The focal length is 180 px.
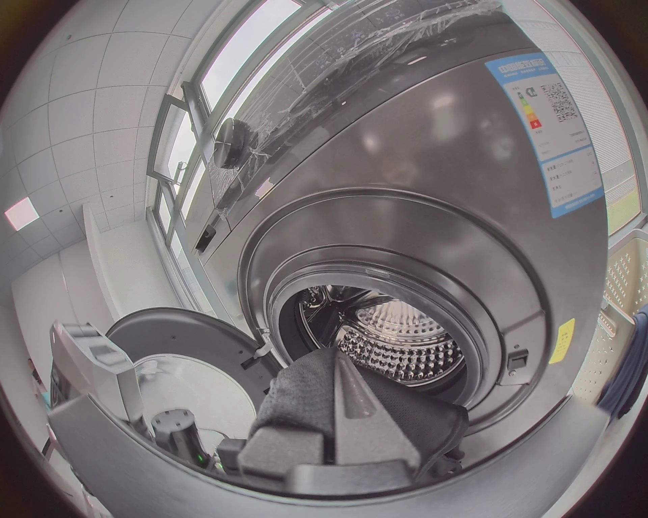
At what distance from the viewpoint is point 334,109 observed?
4.08 inches

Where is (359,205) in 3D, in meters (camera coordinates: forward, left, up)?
(0.133, -0.028, 0.041)

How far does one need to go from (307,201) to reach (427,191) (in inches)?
3.85

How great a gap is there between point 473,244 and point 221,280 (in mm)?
381

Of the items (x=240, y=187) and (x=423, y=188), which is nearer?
(x=423, y=188)

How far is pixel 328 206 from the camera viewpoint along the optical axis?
0.480 feet

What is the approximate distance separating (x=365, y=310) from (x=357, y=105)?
53.6 centimetres

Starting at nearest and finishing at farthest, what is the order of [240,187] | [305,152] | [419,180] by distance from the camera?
[419,180]
[305,152]
[240,187]

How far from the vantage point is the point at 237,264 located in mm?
254

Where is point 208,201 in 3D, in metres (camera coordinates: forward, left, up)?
(0.228, 0.174, 0.086)

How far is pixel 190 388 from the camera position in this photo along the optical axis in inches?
8.83

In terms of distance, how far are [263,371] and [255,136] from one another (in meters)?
0.373

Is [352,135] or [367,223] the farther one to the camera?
[367,223]

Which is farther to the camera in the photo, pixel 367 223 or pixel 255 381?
pixel 255 381

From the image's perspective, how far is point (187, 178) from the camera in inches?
62.95

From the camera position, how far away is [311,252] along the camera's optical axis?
0.182m

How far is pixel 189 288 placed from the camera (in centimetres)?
267.7

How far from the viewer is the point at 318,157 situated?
0.419 feet

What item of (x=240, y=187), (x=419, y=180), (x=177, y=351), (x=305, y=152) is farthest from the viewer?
(x=177, y=351)

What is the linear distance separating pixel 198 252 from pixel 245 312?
169 mm

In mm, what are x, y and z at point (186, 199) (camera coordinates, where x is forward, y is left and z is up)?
(1799, 1741, 747)

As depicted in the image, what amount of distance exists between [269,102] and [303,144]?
0.206 feet

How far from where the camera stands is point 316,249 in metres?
0.178
